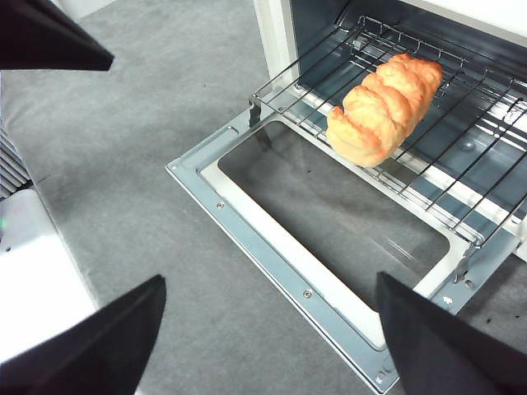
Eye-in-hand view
### If each object's y is its pixel distance from the top edge of the image, which is farther from zero, the bread at (387, 106) or the oven at (432, 217)? Format: JSON
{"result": "the oven"}

### Measuring in pixels up from the bottom edge of the photo, is the bread at (387, 106) at a lesser height than the oven at (432, 217)? Format: JSON
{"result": "no"}

